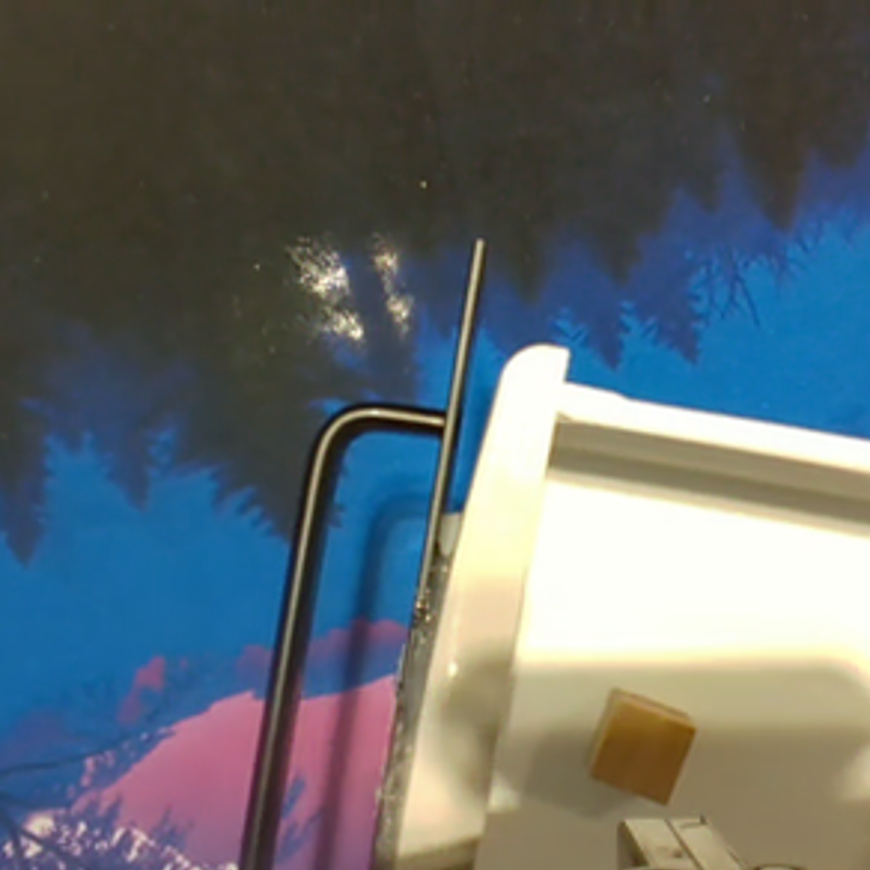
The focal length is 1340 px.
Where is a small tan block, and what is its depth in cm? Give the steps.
Pixel: (642, 746)
Opposite edges: (625, 790), (656, 703)
Apparent size = sqrt((656 - 625)^2 + (790 - 703)^2) = 92 px
Real size: about 2.2 cm
Depth = focal length * real size / apparent size = 1340 * 2.2 / 92 = 32.0 cm
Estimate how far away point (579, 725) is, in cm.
32.5
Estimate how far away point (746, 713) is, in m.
0.327
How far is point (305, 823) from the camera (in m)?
0.433
